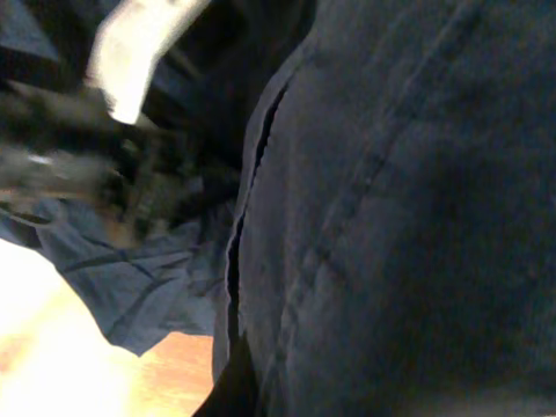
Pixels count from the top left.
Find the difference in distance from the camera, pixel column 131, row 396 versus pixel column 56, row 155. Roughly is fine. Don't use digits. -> twenty centimetres
